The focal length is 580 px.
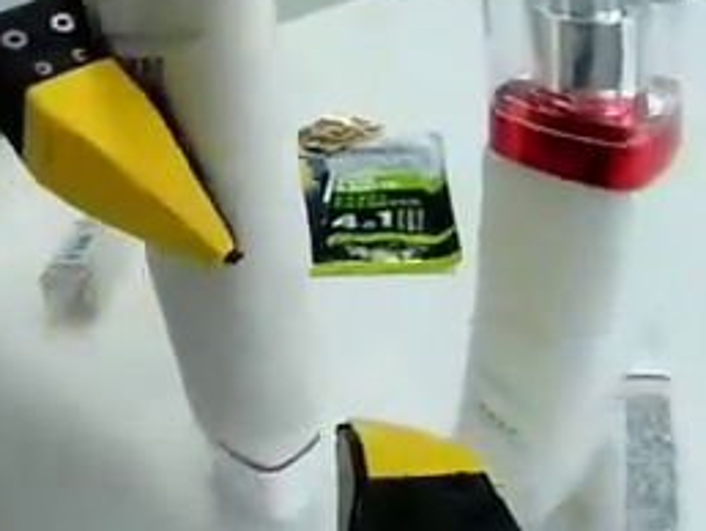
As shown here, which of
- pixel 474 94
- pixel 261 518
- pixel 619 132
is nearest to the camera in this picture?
pixel 619 132

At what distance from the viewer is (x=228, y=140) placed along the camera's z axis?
0.106 m

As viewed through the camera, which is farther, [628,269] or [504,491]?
[504,491]

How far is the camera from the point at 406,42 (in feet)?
2.205

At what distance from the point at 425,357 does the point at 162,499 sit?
11.7 centimetres

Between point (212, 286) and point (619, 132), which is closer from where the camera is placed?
point (619, 132)

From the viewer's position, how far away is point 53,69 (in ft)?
0.321

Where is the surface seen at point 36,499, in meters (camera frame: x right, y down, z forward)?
(-0.107, 0.092, 0.179)

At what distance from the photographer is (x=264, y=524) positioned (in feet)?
0.581

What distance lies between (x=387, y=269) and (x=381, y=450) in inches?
7.53

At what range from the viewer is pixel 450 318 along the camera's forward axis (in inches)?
10.19

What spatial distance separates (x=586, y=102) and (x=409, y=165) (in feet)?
0.928

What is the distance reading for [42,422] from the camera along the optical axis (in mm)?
211

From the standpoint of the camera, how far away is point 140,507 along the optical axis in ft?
0.594

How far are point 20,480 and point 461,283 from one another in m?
0.211

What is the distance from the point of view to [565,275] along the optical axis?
0.362 feet

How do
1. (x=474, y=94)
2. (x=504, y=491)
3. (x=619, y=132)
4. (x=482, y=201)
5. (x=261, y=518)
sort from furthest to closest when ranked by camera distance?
1. (x=474, y=94)
2. (x=261, y=518)
3. (x=504, y=491)
4. (x=482, y=201)
5. (x=619, y=132)

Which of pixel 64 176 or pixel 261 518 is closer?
pixel 64 176

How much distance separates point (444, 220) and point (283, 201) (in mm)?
212

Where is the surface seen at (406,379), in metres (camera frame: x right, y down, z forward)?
(0.023, 0.045, 0.231)

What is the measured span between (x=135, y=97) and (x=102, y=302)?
209mm

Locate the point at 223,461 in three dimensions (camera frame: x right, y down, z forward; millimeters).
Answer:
(-37, 62, 174)

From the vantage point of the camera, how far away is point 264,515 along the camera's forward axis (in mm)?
180
